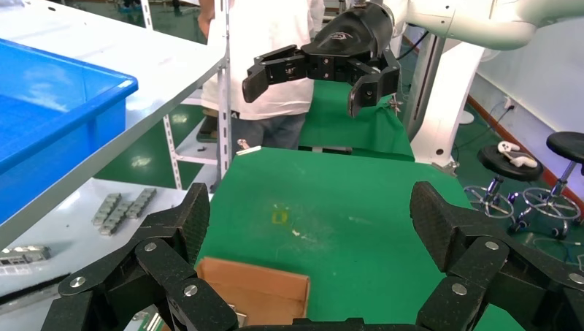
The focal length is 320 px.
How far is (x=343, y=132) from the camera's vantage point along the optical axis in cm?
143.9

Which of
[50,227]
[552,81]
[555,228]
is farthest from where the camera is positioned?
[552,81]

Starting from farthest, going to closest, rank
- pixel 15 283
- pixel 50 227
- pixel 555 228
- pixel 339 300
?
pixel 555 228, pixel 50 227, pixel 15 283, pixel 339 300

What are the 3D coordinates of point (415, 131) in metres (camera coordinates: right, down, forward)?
(0.758, -0.205, 1.958)

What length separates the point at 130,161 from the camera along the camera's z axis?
233.1 cm

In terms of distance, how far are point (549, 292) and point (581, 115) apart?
9.323ft

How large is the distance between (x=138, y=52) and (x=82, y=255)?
0.48 metres

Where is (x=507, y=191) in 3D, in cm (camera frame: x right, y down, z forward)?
(155.0, 19.0, 228.4)

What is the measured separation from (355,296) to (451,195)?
16.03 inches

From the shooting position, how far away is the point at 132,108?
17.65 inches

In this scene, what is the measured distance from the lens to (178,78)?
576 millimetres

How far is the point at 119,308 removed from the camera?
0.315 ft

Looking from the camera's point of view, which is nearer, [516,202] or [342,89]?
[342,89]

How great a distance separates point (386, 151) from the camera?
4.600ft

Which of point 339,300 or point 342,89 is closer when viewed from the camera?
point 339,300

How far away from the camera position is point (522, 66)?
280.9 centimetres

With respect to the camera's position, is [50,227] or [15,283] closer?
[15,283]

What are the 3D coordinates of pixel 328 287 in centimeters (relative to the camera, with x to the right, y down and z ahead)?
(6.3, 21.2, 54.8)

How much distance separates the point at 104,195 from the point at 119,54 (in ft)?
1.55

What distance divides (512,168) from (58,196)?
1.96 metres

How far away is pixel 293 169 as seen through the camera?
33.55 inches

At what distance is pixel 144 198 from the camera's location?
87.5 cm

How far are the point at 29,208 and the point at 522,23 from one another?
0.69m
